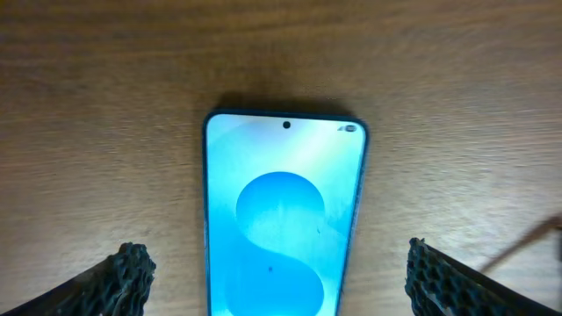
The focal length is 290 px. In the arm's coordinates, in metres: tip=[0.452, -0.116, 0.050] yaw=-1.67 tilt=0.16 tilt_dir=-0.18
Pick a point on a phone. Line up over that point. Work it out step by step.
Phone: pixel (284, 165)
Going straight down, the gripper lands at: (278, 202)
Gap right in the picture ≈ 0.002 m
Gap up in the picture ≈ 0.019 m
Picture right, in the arm's axes = (cos(yaw), sin(yaw)) = (cos(-1.67), sin(-1.67)) = (-0.099, -0.995)
Picture up, in the arm's axes = (-sin(yaw), cos(yaw)) = (0.995, -0.099)
Move = gap right * picture right + gap up * picture up = 0.002 * (-0.099, -0.995) + 0.019 * (0.995, -0.099) = (0.019, -0.004) m
Goal = tip + move = (0.452, -0.116) + (0.019, -0.004) = (0.471, -0.120) m
Length of the move = sqrt(0.019^2 + (-0.004)^2) = 0.019 m
Lined up before moving (within 0.02 m)? 0.019 < 0.02, so yes
